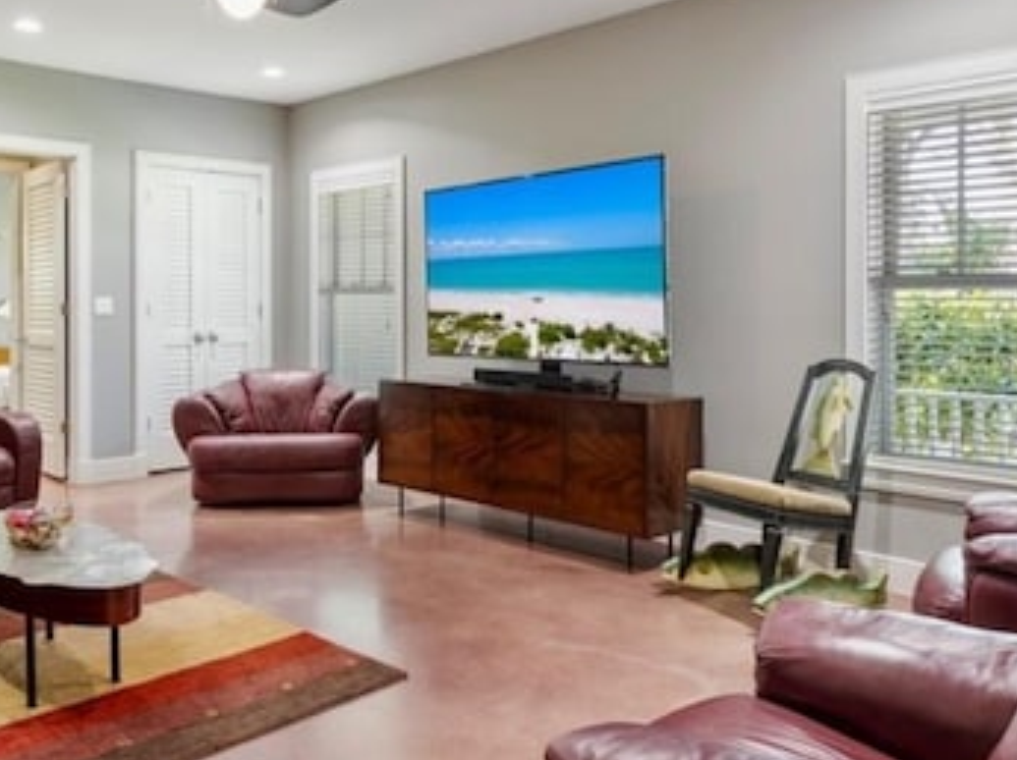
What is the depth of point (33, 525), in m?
3.084
